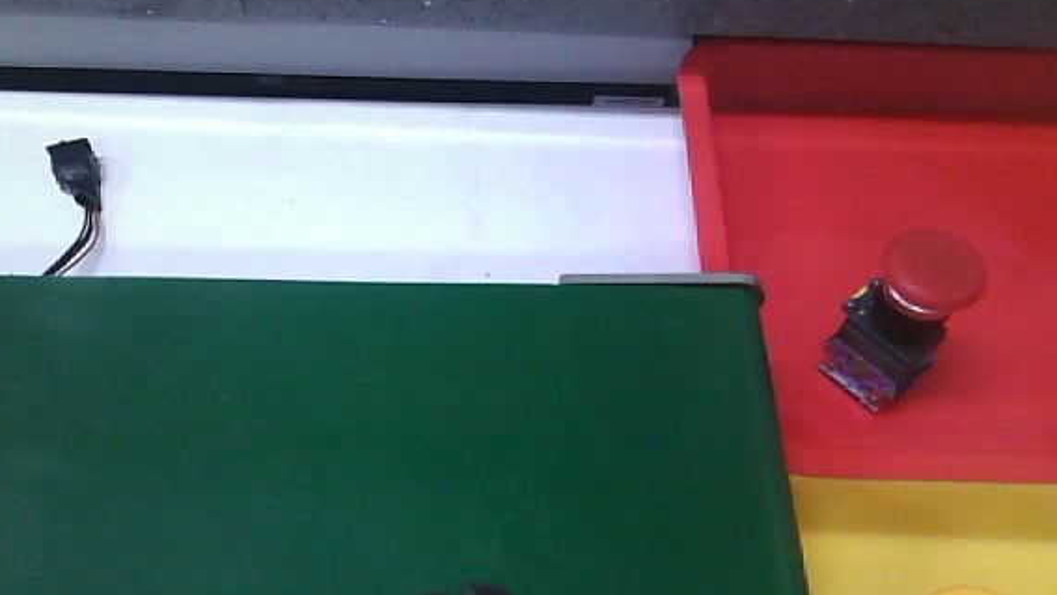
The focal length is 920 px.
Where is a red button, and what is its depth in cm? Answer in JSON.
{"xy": [934, 275], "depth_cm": 34.8}
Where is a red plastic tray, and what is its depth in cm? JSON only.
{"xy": [826, 146], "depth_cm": 48.6}
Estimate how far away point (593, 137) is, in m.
0.492
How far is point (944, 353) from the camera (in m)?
0.421
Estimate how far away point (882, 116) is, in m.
0.493
